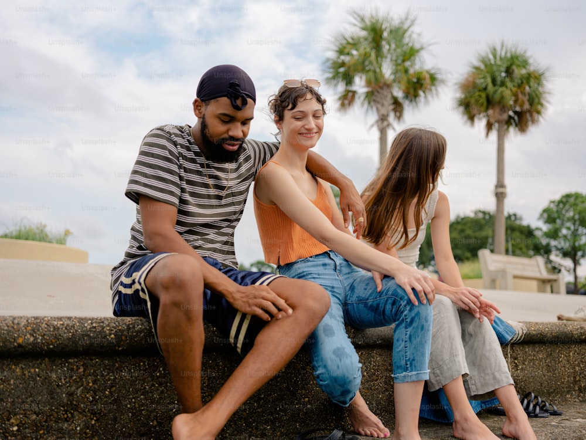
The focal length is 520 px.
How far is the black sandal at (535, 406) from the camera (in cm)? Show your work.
Edges: (527, 392), (542, 417)
Real size: about 15.3 cm
Apparent size = sqrt((542 - 527)^2 + (417 - 392)^2) = 29 px
Distance from the camera = focal length * real size / apparent size = 520 * 15.3 / 29 = 274.3 cm
